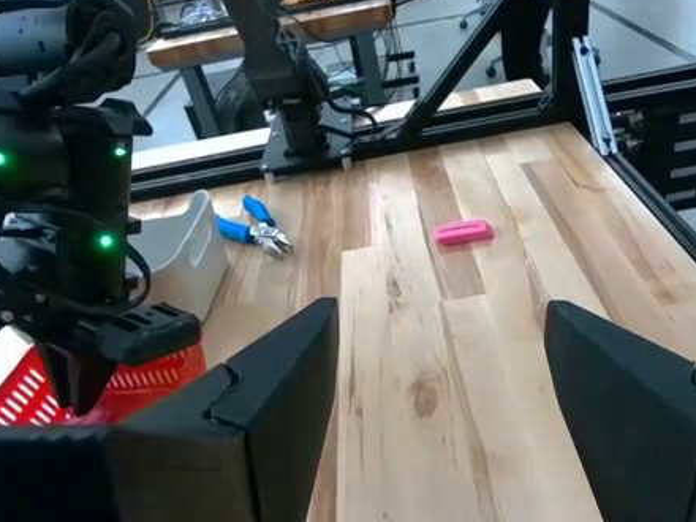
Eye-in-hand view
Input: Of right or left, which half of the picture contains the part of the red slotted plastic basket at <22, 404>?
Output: left
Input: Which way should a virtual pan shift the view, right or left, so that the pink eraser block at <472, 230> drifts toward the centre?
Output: right
